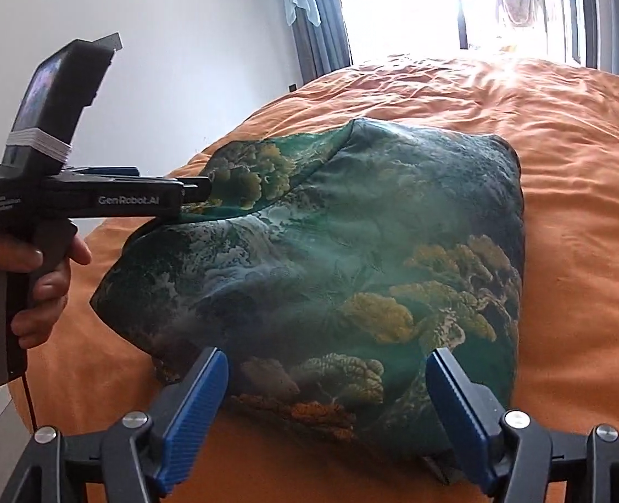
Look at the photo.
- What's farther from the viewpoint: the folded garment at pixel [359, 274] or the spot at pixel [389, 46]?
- the spot at pixel [389, 46]
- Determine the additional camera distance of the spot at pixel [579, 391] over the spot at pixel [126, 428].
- ~9.7 centimeters
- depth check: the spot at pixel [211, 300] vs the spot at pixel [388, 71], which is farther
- the spot at pixel [388, 71]
